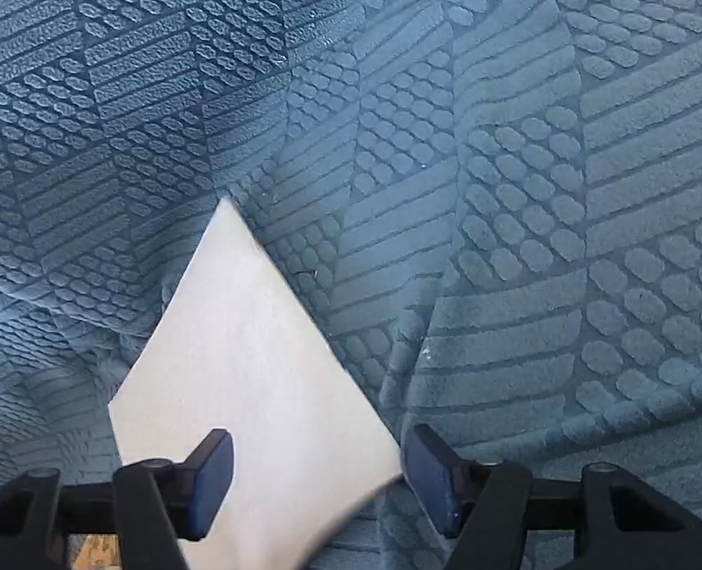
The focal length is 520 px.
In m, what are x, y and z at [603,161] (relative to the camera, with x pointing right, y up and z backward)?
(0.085, 0.042, -0.156)

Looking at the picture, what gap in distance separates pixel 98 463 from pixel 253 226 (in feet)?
0.750

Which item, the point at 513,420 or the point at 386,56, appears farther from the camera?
the point at 386,56

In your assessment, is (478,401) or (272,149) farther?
(272,149)

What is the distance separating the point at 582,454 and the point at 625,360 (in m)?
0.030

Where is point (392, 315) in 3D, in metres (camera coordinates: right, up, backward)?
(0.016, -0.011, -0.198)

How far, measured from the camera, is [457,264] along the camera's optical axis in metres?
0.183

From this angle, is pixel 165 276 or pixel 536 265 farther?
pixel 165 276

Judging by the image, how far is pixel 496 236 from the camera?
17.7 centimetres

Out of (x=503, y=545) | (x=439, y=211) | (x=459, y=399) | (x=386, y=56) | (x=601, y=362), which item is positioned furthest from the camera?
(x=386, y=56)

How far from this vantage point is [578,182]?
161 mm

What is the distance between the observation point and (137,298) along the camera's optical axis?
1.016 ft

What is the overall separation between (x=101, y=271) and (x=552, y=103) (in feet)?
0.864

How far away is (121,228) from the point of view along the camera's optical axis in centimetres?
29.1

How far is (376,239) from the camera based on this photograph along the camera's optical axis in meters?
0.212

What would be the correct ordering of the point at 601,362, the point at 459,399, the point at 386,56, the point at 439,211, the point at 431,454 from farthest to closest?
the point at 386,56, the point at 439,211, the point at 459,399, the point at 601,362, the point at 431,454

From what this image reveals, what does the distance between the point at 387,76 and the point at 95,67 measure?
15.5 cm

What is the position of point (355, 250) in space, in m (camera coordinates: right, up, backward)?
(0.002, 0.015, -0.217)

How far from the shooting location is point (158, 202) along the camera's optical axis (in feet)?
0.974

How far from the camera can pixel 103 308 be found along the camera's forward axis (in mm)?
301

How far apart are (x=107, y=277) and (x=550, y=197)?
0.254 meters

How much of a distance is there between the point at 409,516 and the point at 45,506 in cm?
10.9

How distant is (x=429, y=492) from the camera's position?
0.105 m
